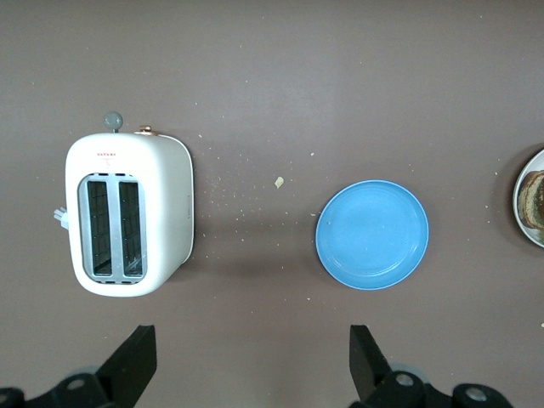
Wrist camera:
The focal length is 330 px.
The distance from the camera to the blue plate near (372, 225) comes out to 23.1 in.
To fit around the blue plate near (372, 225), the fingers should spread 7.7 in.
